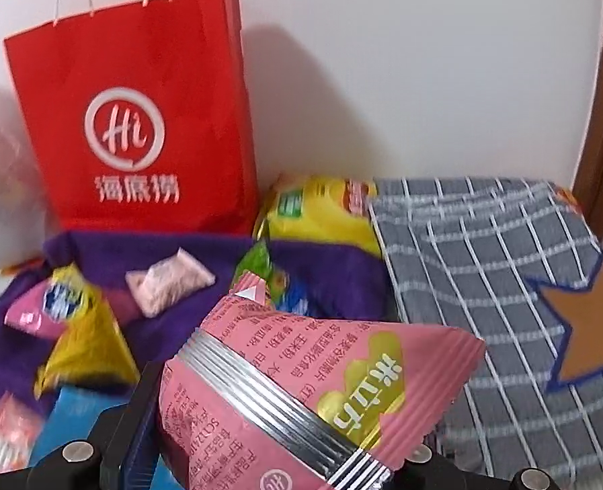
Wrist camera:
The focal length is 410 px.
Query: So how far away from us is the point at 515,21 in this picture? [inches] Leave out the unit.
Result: 15.5
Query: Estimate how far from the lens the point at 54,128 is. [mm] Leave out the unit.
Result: 349
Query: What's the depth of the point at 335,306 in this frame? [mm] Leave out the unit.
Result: 370
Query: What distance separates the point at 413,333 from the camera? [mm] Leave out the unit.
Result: 79
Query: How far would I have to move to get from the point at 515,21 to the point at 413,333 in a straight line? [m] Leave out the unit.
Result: 0.486
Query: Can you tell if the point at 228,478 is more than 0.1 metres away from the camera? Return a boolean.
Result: false
